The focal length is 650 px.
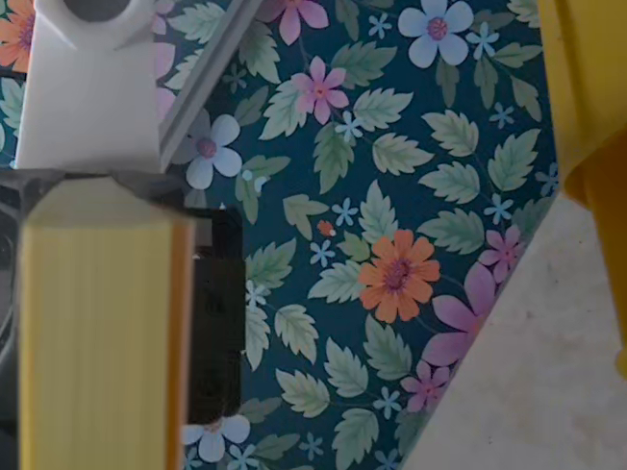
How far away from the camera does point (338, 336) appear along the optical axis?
780 mm

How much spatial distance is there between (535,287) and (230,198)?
314 mm

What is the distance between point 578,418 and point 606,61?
32.7cm

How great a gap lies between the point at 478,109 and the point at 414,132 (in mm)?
76

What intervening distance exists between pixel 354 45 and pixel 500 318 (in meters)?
0.32

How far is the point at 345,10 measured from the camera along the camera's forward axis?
2.611ft

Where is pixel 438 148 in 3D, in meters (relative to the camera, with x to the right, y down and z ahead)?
(0.128, -0.088, 0.821)

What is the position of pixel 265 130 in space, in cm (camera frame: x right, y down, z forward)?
(-6.2, -11.0, 76.6)

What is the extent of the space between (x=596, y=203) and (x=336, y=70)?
0.56 m

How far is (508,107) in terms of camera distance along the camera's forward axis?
844mm

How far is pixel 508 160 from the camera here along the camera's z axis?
0.84 m

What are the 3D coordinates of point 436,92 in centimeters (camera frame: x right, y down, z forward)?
(12.4, -14.7, 82.2)

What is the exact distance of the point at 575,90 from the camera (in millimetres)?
298

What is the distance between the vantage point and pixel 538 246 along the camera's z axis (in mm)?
731

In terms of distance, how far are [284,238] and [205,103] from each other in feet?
0.56

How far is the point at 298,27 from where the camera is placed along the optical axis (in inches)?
30.71

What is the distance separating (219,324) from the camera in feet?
0.62

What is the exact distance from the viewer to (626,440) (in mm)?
496
